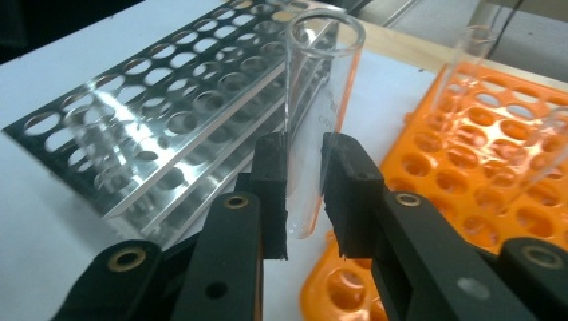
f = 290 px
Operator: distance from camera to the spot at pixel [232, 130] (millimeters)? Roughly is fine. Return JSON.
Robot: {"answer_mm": 208}
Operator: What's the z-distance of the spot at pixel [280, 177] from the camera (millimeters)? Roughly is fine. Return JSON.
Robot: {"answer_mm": 77}
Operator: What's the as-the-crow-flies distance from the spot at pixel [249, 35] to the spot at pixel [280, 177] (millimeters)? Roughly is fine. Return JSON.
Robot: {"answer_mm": 186}
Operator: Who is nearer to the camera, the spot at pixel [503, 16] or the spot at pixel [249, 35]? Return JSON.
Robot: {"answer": "spot at pixel [249, 35]"}
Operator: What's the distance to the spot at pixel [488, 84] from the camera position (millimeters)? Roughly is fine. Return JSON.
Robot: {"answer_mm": 228}
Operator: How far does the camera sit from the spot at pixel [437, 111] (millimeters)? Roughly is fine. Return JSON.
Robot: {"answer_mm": 208}
